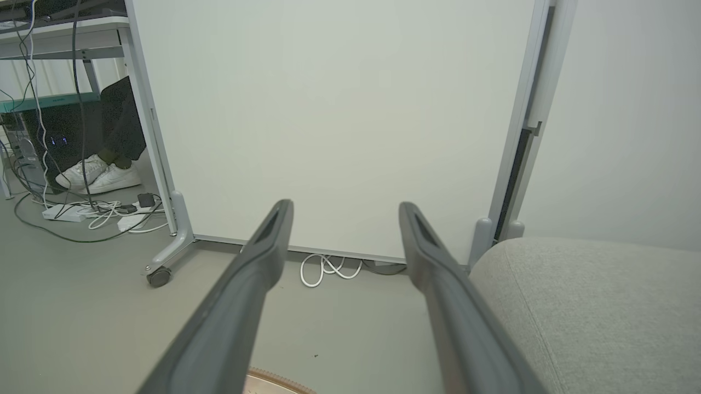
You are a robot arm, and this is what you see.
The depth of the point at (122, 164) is 153.9 cm.
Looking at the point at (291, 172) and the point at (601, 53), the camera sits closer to the point at (601, 53).
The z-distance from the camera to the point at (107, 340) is 64.4 cm.
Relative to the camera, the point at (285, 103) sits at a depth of 69.7 cm.
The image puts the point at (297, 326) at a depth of 69.3 cm.
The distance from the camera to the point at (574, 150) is 60.9 cm.
